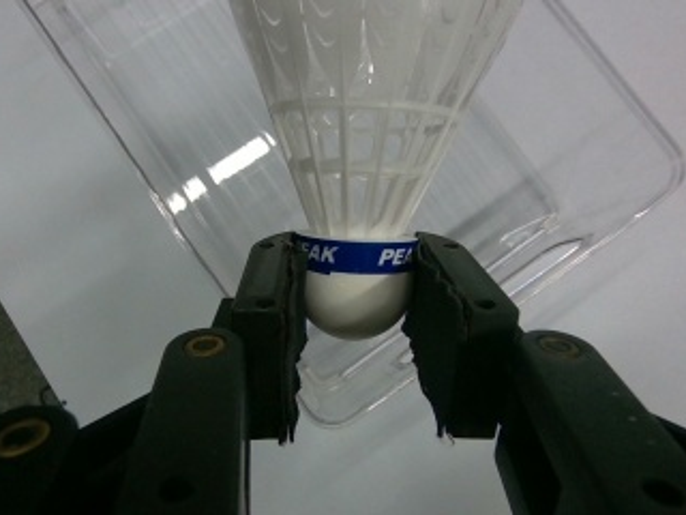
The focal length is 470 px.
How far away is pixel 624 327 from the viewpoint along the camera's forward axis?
0.240m

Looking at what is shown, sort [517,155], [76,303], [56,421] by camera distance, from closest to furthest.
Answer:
[56,421] < [76,303] < [517,155]

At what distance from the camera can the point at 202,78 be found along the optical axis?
235 millimetres

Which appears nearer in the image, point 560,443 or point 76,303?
point 560,443

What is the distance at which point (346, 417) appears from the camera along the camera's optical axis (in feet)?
0.737

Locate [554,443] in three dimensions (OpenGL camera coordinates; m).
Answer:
(0.025, -0.022, -0.058)

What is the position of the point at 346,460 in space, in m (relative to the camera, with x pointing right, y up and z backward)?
(0.001, -0.096, -0.222)

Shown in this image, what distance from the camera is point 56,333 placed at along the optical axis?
0.218 meters

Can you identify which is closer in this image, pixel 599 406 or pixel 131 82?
pixel 599 406

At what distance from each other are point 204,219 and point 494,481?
189mm

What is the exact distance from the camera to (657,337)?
0.240 metres

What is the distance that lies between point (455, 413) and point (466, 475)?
0.567 ft

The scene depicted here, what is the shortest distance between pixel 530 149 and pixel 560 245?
5.1 cm

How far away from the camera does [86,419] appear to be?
21.5 cm

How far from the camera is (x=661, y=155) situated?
0.822 ft

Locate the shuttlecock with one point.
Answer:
[361,162]

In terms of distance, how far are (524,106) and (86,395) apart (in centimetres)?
26.3

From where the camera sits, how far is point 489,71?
247mm
